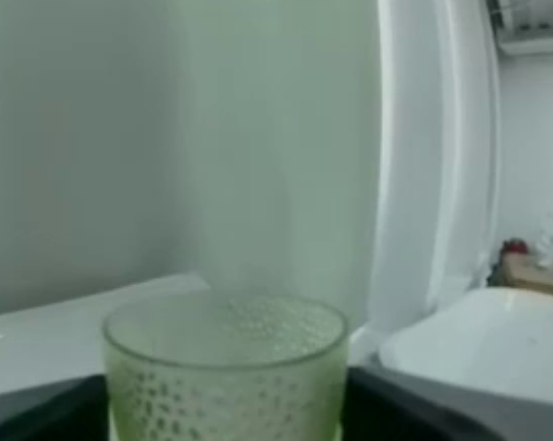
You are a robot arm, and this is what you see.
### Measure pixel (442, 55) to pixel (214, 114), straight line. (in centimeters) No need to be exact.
Close to 90cm.

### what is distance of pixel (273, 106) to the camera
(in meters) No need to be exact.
Looks like 0.50m.

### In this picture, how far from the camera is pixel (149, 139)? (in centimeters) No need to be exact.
Roughly 33cm from the viewpoint.

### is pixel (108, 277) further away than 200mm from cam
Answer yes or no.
yes

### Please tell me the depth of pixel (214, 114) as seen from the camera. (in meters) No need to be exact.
That's 0.40m.

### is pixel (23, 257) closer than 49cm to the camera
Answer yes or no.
yes

